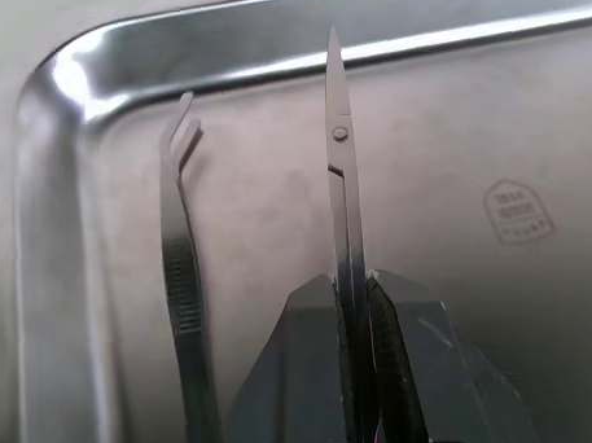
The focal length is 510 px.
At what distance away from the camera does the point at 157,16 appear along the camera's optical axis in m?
0.168

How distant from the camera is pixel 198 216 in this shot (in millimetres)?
157

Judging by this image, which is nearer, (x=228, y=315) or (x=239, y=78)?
(x=228, y=315)

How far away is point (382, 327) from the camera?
8.0 cm

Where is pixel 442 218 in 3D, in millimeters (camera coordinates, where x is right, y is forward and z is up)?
(44, 153, 1)

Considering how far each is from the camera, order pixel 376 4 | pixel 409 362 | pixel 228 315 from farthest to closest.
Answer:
pixel 376 4 → pixel 228 315 → pixel 409 362

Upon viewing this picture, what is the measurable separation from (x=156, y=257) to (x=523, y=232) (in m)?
0.108

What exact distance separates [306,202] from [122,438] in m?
0.083

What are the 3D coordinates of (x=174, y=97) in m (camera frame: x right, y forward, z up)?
(-0.043, 0.184, 0.044)

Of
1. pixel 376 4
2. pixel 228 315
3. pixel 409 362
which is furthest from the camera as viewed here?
pixel 376 4

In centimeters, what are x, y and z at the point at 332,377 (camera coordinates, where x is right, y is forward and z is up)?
(0.5, 6.5, -2.0)

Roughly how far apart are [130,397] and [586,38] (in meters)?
0.210

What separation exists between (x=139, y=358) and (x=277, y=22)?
12.0 cm

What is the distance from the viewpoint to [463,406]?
61 mm

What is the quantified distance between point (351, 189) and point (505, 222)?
7.1 cm

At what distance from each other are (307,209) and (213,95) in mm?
60

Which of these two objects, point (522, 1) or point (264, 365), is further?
point (522, 1)

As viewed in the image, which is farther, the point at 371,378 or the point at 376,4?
the point at 376,4

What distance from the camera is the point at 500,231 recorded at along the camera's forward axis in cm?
14.7

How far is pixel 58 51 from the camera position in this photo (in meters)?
0.165

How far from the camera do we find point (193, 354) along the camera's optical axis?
13.1 centimetres

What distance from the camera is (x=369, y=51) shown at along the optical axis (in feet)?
0.629

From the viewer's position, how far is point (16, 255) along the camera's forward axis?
0.127 metres
